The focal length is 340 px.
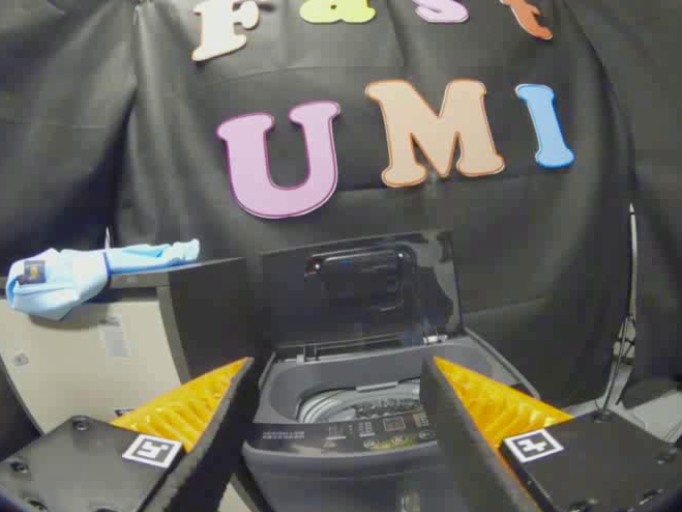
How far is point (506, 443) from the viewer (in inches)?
2.68

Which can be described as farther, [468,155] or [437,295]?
[468,155]

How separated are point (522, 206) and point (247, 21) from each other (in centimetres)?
101.3

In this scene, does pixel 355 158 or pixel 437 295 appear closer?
pixel 437 295

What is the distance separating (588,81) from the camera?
0.75 m

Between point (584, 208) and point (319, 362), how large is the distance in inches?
32.41

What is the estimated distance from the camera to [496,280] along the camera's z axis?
30.72 inches

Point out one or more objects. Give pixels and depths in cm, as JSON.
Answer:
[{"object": "light blue garment", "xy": [84, 273], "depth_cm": 26.2}, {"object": "washing machine", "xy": [363, 455], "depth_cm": 30.1}, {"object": "cabinet", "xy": [89, 350], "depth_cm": 27.7}]

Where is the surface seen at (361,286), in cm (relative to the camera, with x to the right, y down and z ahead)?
(3.6, 6.1, 58.7)

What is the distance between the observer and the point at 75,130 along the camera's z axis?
0.56 meters

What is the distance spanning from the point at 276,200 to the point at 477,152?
510 millimetres

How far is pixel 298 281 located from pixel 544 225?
25.46 inches

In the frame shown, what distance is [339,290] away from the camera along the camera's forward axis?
0.59 meters

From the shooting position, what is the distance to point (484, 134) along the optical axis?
75.4cm

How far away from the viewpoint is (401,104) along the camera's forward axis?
75.0 centimetres

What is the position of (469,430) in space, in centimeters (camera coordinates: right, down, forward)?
(3.7, 6.0, 8.3)

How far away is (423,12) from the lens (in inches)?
30.13

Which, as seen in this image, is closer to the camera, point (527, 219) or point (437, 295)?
point (437, 295)
